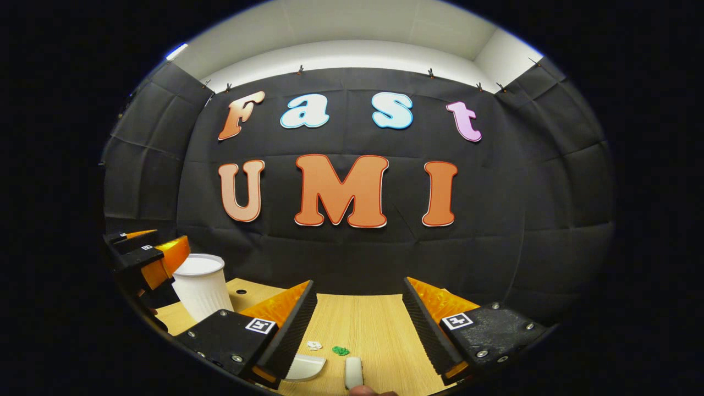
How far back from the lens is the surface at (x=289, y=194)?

~576 millimetres

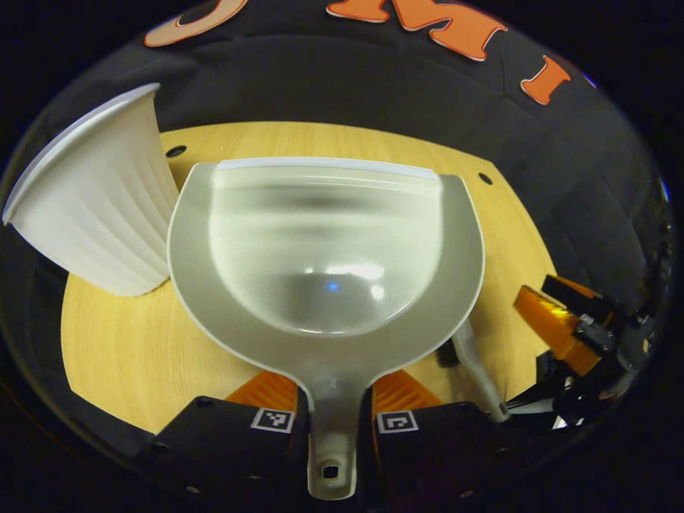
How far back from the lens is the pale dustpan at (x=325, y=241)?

~162 millimetres

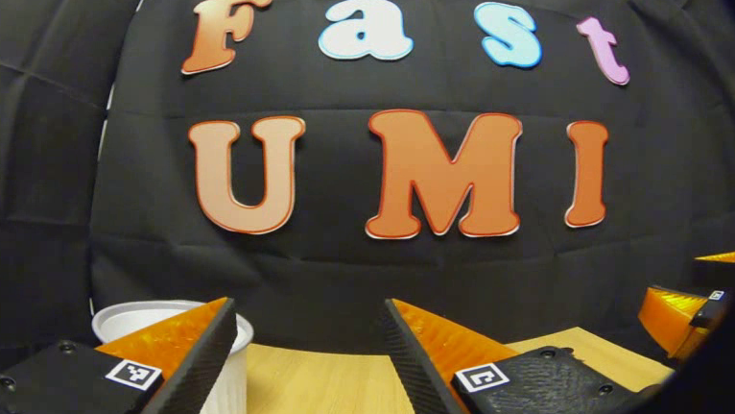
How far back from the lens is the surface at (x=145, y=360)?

~61 millimetres

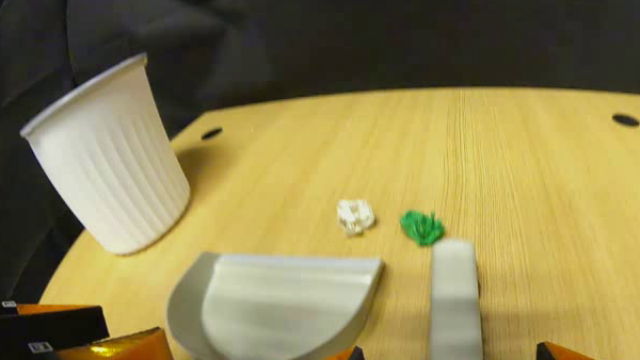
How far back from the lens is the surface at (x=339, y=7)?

~450 millimetres

